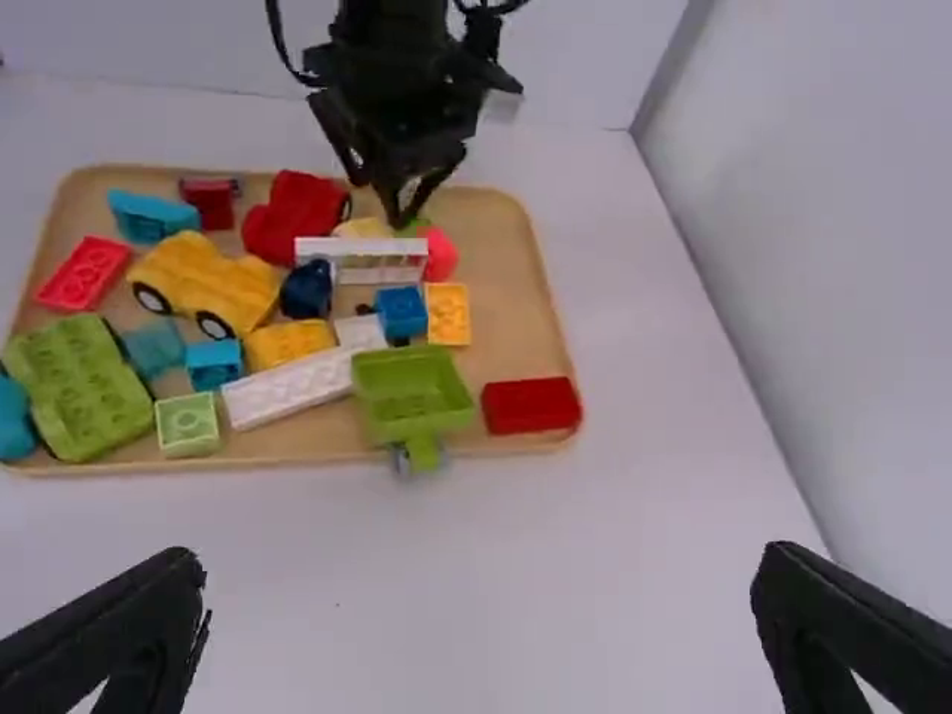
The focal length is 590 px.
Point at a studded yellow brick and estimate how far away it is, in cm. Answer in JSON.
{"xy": [287, 344], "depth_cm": 39.5}
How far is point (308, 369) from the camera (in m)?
0.387
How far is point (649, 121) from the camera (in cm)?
68.0
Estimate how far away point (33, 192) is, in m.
0.449
